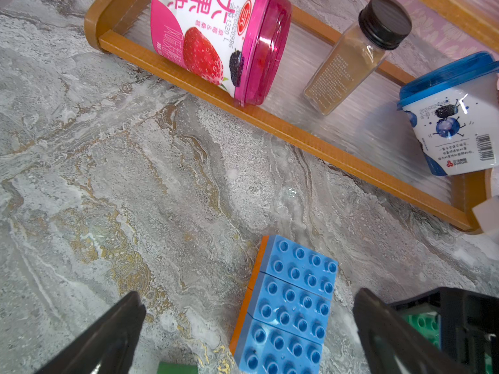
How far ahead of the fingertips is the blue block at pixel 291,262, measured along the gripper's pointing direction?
7.3 centimeters
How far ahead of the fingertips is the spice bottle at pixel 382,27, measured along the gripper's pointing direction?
14.3 centimeters
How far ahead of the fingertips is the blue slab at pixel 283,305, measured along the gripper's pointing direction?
5.1 centimeters
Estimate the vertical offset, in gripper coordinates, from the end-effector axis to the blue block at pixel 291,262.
5.8 centimeters down
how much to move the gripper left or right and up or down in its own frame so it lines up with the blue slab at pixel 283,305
2.7 centimeters to the right, 7.9 centimeters down
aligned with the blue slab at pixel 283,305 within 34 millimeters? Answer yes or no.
No
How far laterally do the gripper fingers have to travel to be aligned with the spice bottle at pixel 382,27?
10.7 centimeters to the right
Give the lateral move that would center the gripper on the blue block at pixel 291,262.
3.6 centimeters to the right
